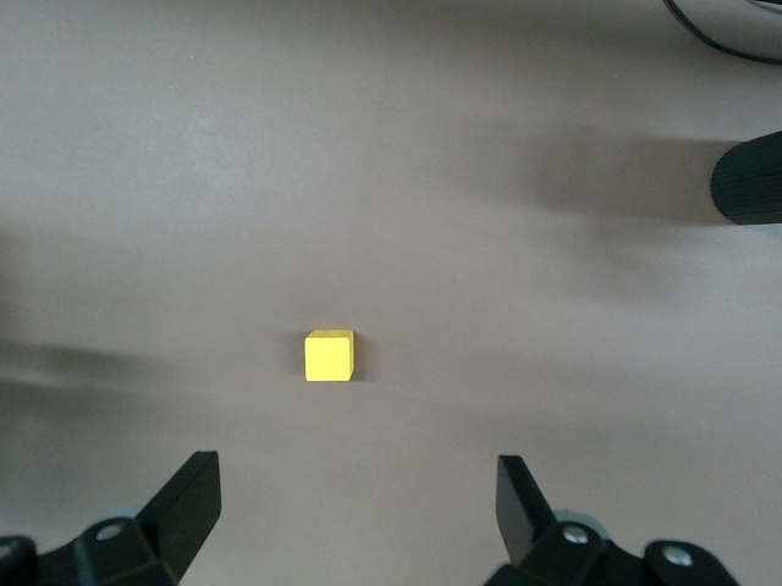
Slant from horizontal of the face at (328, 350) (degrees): 2 degrees
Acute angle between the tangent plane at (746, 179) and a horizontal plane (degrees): 82 degrees
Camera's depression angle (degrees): 83 degrees
